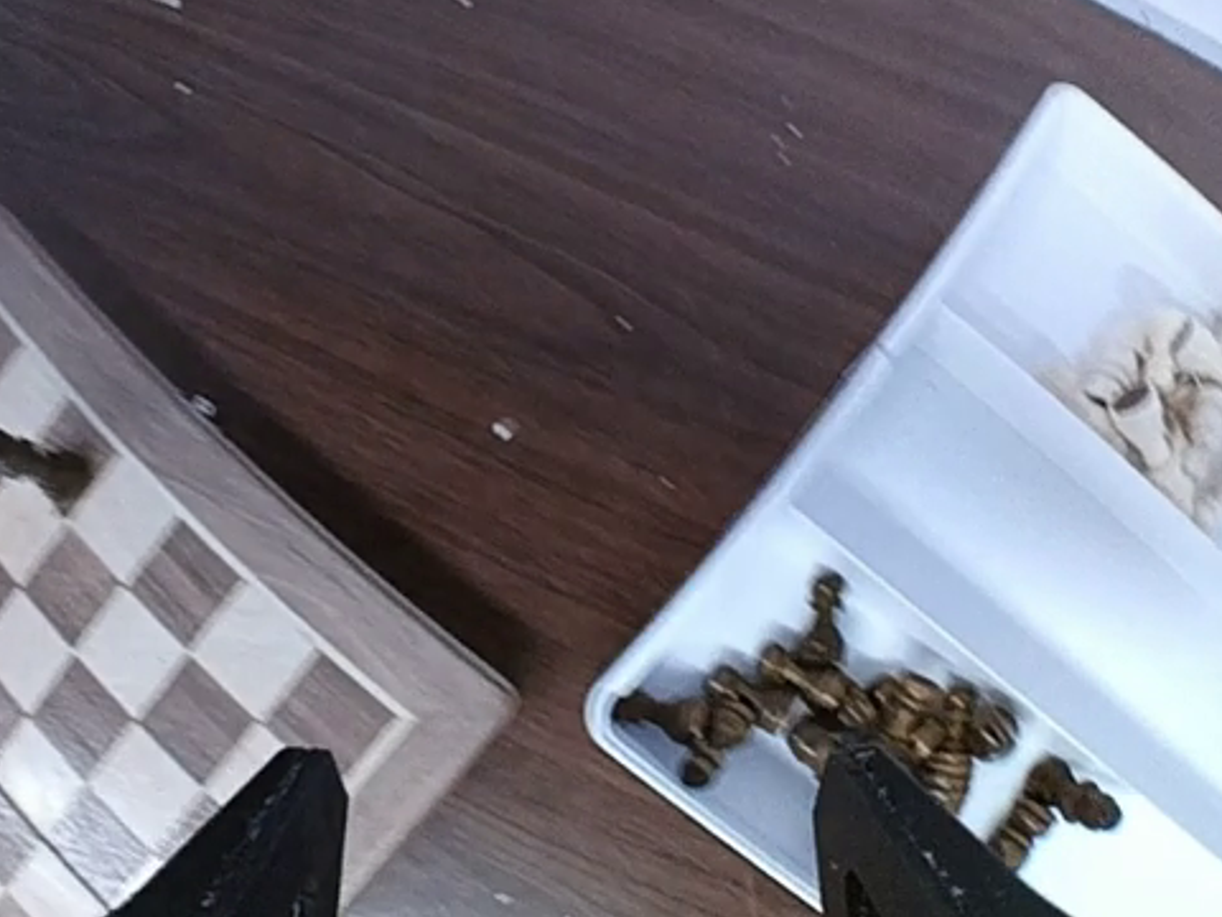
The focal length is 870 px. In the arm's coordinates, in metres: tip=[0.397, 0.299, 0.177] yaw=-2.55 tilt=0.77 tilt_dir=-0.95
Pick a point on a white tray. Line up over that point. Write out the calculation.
White tray: at (1190, 663)
Where the gripper would land: (595, 720)
Gap right in the image ≈ 0.212 m
Gap up in the image ≈ -0.009 m, after correcting for the viewing angle (in raw pixels, the point is above the landing spot)
Image right, in the arm's axes = (cos(yaw), sin(yaw)) = (cos(-2.55), sin(-2.55)) = (-0.830, -0.558)
Image up, in the arm's axes = (-sin(yaw), cos(yaw)) = (0.558, -0.830)
Move = gap right × image right + gap up × image up = 0.212 × (-0.830, -0.558) + (-0.009) × (0.558, -0.830) = (-0.181, -0.111) m
Goal = tip + move = (0.397, 0.299) + (-0.181, -0.111) = (0.216, 0.188) m
Distance to move = √((-0.181)² + (-0.111)²) = 0.212 m
Already lined up (within 0.02 m)? 0.212 ≥ 0.02, so no
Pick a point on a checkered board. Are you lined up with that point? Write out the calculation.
Checkered board: at (1, 691)
Where the gripper would land: (595, 720)
Gap right in the image ≈ -0.195 m
Gap up in the image ≈ -0.007 m, after correcting for the viewing angle (in raw pixels, the point is above the landing spot)
Image right, in the arm's axes = (cos(yaw), sin(yaw)) = (cos(-2.55), sin(-2.55)) = (-0.830, -0.558)
Image up, in the arm's axes = (-sin(yaw), cos(yaw)) = (0.558, -0.830)
Move = gap right × image right + gap up × image up = -0.195 × (-0.830, -0.558) + (-0.007) × (0.558, -0.830) = (0.158, 0.115) m
Goal = tip + move = (0.397, 0.299) + (0.158, 0.115) = (0.555, 0.414) m
Distance to move = √(0.158² + 0.115²) = 0.195 m
Lined up (within 0.02 m)? 0.195 ≥ 0.02, so no
